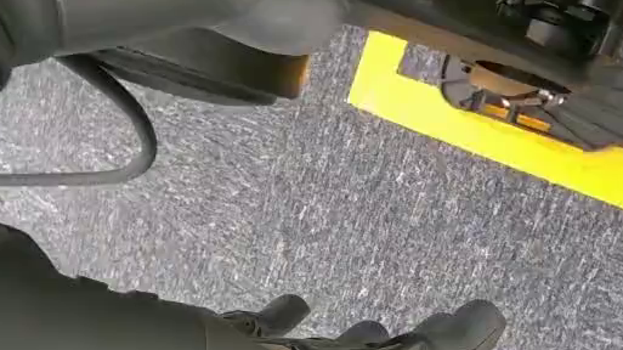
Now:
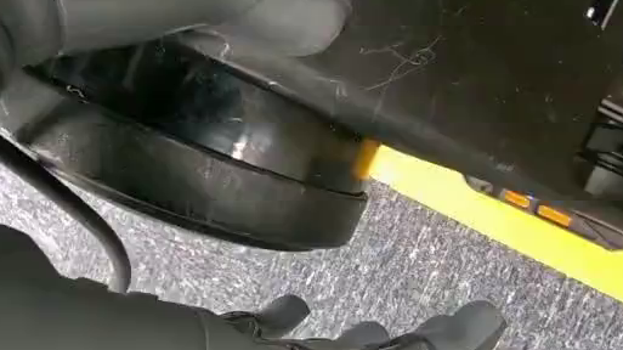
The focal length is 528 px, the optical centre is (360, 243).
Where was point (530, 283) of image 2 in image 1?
[514, 193]
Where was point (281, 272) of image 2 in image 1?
[274, 211]
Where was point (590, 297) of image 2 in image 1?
[573, 200]
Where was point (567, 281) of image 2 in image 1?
[550, 187]
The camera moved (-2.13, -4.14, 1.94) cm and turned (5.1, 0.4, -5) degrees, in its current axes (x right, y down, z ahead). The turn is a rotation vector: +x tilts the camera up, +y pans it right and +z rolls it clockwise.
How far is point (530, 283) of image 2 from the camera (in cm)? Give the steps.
In image 1: (514, 193)
Lens distortion: small
Without the rotation = (514, 193) rotated by (-5.1, -0.4, 5) degrees = (511, 253)
Parallax in y = 253 − 283 = -30 px
Pixels from centre = 253 − 243 = 10 px
Depth = (focal length × move down − pixels from centre × move ahead) / parallax = (528 × (-4.14) − 10 × 1.94) / (-30) = (-2185.92 − 19.4) / (-30) = -2205.32 / (-30) = 73.5 cm
